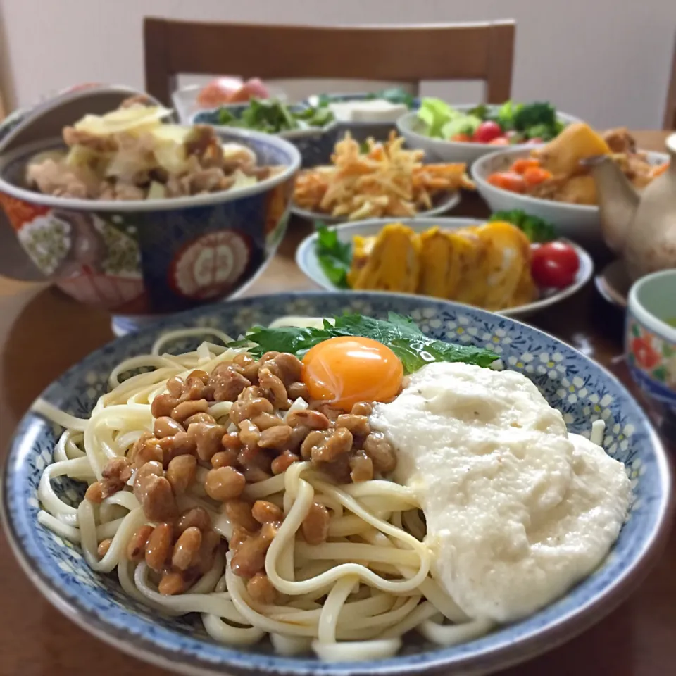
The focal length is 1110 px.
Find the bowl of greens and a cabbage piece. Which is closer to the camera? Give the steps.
Bowl of greens: pixel (478, 127), depth ≈ 106.8 cm
Cabbage piece: pixel (122, 120), depth ≈ 69.6 cm
Depths: 69.6 < 106.8
Closer to the camera: cabbage piece
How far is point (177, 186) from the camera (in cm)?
66.6
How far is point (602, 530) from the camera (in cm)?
54.3
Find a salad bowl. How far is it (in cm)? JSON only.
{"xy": [455, 146], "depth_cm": 97.3}
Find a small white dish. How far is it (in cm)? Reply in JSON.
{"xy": [420, 226], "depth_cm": 82.3}
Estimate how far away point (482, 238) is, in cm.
75.1
